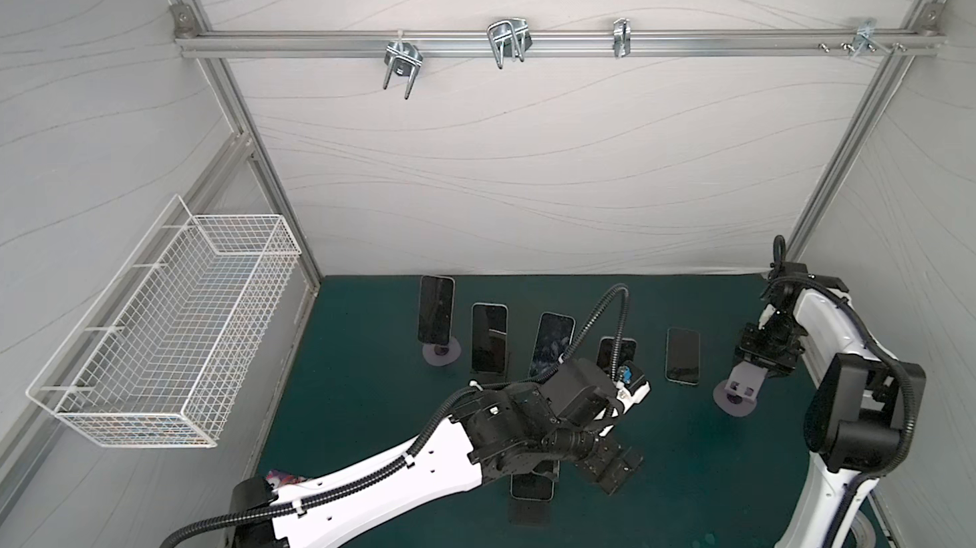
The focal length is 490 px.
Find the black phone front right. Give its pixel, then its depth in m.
(683, 366), 1.065 m
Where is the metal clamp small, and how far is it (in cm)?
(622, 39), 80.6 cm
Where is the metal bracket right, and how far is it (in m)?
(867, 37), 0.785 m
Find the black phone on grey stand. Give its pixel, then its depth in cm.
(556, 326), 97.4 cm
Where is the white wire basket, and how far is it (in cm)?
(159, 364), 68.7 cm
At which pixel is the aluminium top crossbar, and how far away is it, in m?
(196, 41), 0.791 m
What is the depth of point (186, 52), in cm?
79.7
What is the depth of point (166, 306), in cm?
71.7
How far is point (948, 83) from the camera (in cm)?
79.2
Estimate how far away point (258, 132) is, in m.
0.964
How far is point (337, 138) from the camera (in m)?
0.986
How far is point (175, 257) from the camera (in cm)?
73.4
